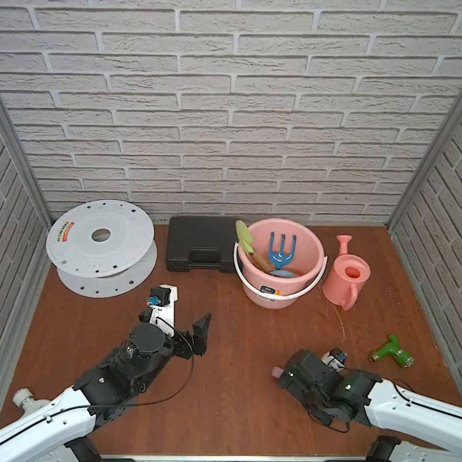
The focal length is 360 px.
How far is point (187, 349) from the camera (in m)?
0.670
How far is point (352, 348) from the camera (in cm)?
95.6
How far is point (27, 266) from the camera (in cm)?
114.1
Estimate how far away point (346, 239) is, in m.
1.042
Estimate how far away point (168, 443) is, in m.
0.807
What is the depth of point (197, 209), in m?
1.227
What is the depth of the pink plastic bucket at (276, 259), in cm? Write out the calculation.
Physical size ≈ 24.7 cm
Edges: (243, 291), (308, 227)
Size in pixels = √((308 - 243)² + (291 - 227)²) = 91 px
Distance from the camera = focal length × physical size / size in pixels = 360 × 24.7 / 91 = 97.7 cm
